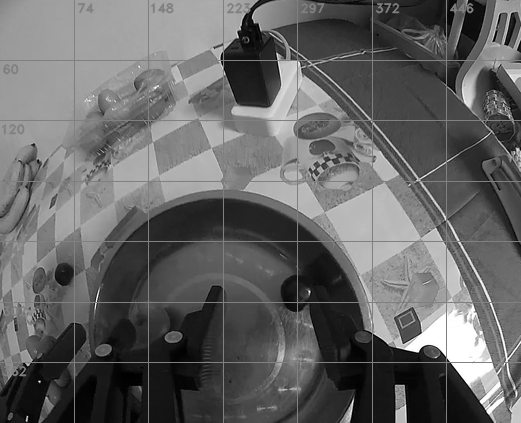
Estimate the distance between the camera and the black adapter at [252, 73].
18.5 centimeters
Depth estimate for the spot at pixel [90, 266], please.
22.1 centimeters
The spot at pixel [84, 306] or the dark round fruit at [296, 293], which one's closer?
The dark round fruit at [296, 293]
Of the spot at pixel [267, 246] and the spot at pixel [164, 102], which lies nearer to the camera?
The spot at pixel [267, 246]
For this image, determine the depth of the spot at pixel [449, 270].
15.5 centimeters
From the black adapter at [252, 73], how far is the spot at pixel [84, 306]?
30.1 centimeters
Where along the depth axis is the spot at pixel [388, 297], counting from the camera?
15.9 centimeters
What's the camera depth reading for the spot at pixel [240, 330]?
17.1 centimeters
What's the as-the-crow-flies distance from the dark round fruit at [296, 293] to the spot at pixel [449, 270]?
14.0 centimeters
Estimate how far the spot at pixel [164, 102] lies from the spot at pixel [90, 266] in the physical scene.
22.9 centimeters
